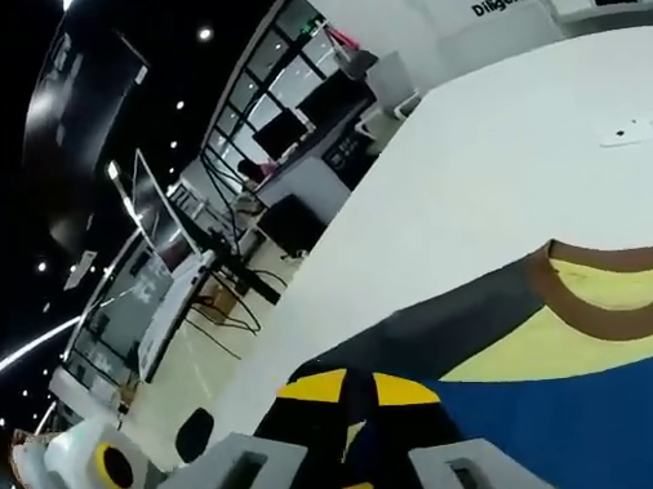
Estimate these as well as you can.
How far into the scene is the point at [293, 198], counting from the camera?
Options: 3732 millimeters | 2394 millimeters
2394 millimeters
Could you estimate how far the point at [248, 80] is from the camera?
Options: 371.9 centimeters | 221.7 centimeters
371.9 centimeters
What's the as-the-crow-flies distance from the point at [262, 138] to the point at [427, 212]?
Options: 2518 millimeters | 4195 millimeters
2518 millimeters
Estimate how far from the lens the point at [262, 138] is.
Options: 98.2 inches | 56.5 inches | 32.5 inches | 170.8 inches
98.2 inches
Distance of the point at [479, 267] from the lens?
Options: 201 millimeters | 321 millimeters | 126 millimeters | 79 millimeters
201 millimeters
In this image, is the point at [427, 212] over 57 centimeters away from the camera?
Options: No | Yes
No
